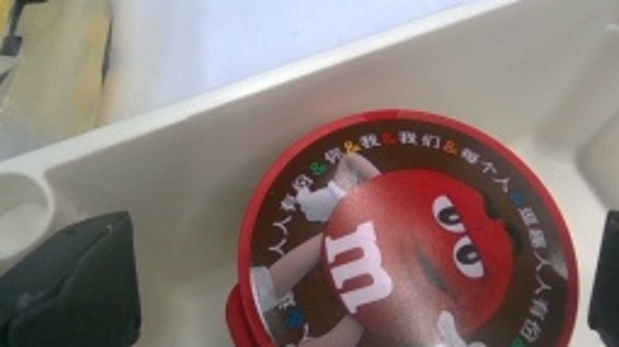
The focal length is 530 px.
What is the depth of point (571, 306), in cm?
9.4
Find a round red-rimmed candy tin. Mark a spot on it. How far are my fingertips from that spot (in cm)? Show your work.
Where the fingertips would meet: pixel (361, 236), depth ~ 11.2 cm
Round red-rimmed candy tin: pixel (404, 297), depth ~ 9.3 cm
Forward = object depth - fingertip depth = 9.3 - 11.2 = -1.9 cm
Right of the fingertips ~ 0.6 cm
Down from the fingertips ~ 1.0 cm
Straight-line distance = sqrt(forward**2 + right**2 + down**2) = sqrt((-1.9)**2 + 0.6**2 + 1.0**2) = 2.2 cm
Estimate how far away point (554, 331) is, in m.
0.094
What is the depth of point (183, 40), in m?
0.210
